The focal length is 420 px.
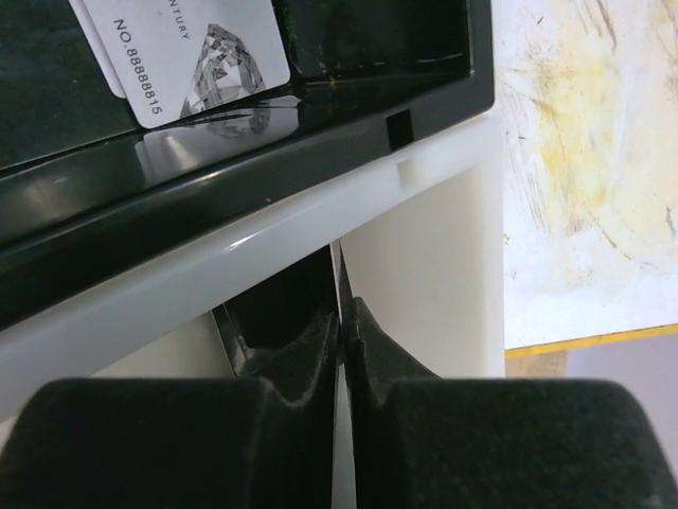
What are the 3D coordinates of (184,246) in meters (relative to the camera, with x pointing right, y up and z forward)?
(-0.027, 0.002, 0.069)

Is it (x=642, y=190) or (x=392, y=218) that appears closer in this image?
(x=392, y=218)

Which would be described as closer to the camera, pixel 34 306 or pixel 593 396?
pixel 593 396

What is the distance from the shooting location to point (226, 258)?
0.07m

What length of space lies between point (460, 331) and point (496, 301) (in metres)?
0.02

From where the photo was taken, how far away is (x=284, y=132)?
0.08 meters

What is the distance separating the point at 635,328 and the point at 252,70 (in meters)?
0.24

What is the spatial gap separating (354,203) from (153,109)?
0.09 metres

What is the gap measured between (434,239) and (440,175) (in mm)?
33

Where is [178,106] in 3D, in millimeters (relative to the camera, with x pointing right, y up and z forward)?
(-53, 49, 132)

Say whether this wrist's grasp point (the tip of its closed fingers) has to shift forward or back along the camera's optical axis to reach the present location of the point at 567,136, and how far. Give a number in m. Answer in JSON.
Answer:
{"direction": "forward", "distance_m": 0.033}

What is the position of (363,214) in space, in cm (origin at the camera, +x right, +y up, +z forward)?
(0.4, 0.9, 8.6)

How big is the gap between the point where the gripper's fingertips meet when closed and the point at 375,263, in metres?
0.02

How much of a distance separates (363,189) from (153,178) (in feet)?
0.13

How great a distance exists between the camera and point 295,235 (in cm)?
7.7

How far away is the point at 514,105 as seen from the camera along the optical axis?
0.571 ft

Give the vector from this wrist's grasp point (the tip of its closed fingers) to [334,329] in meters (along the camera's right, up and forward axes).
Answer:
(-0.002, -0.003, -0.036)

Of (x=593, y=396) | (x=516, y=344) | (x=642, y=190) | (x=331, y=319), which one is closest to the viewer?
(x=593, y=396)

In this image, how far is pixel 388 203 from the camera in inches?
3.51

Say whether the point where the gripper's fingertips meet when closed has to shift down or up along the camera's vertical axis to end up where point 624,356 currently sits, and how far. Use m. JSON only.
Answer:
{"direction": "down", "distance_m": 0.073}

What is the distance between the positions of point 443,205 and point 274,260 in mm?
59

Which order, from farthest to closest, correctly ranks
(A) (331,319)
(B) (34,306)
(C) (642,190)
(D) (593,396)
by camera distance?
(C) (642,190) > (A) (331,319) > (B) (34,306) > (D) (593,396)

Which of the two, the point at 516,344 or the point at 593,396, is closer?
the point at 593,396

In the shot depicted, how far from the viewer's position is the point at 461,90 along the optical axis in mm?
95

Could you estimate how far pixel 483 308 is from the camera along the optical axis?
128mm

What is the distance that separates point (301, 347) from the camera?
0.314 feet

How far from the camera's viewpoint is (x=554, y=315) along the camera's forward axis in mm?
222
